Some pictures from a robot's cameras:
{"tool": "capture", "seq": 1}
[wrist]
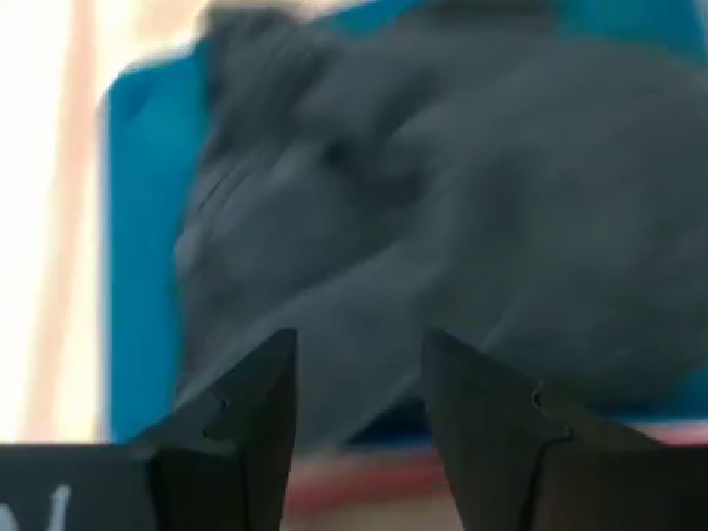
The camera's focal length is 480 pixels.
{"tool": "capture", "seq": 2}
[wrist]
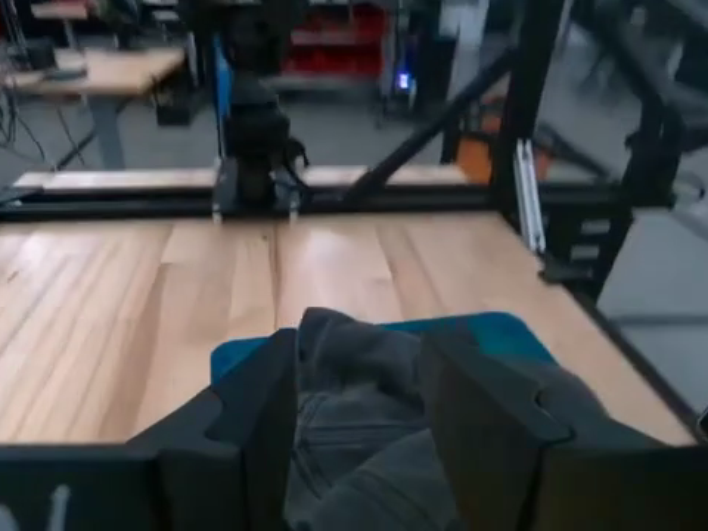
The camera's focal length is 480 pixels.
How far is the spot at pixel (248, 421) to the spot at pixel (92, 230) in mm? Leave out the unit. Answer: 708
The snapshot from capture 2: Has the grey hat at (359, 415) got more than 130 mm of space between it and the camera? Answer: yes
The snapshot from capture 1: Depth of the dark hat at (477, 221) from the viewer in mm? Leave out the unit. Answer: 153
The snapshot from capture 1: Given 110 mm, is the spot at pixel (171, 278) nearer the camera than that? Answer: no
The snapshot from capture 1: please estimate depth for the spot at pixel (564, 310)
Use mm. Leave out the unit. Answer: 163
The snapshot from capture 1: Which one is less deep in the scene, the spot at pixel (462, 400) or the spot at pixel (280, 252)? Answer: spot at pixel (462, 400)
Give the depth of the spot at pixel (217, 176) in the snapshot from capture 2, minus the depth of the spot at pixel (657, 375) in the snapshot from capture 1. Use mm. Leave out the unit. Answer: 603
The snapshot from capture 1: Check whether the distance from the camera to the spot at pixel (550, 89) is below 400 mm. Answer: yes
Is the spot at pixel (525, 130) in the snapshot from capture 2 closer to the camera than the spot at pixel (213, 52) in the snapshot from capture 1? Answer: no
